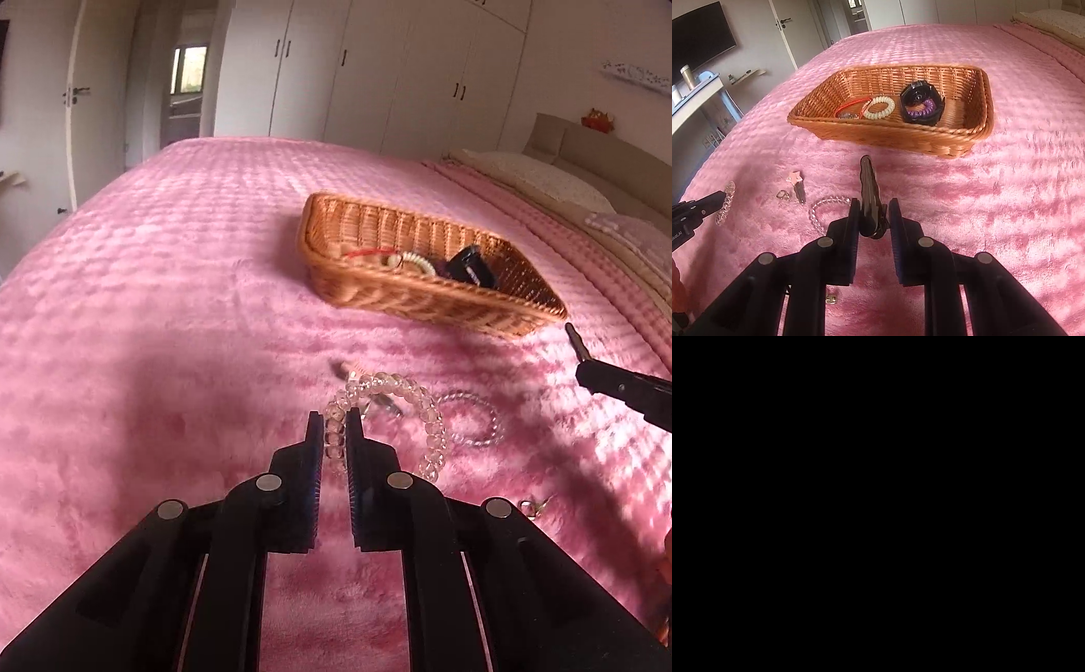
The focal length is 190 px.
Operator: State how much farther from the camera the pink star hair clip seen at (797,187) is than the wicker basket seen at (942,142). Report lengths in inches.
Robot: 2.1
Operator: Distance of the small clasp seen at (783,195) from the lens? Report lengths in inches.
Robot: 9.6
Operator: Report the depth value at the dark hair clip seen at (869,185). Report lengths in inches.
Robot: 5.0
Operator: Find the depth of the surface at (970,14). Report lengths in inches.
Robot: 52.1
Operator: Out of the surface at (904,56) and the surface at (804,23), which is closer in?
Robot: surface at (904,56)
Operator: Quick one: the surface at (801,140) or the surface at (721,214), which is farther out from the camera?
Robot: surface at (801,140)
